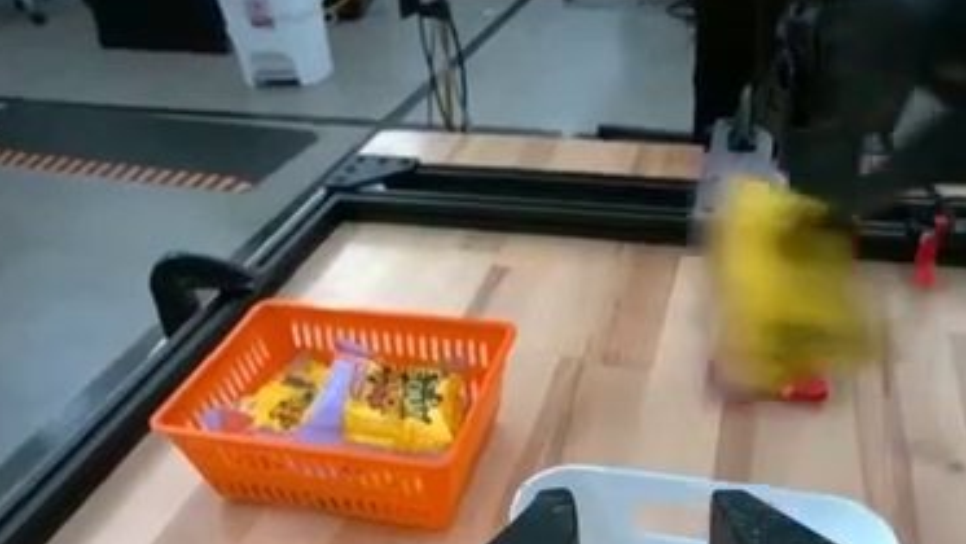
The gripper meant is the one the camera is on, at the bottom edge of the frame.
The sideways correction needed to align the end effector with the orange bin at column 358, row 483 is 11cm to the left.
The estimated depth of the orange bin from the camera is 39cm.
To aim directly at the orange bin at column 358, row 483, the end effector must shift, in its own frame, down.
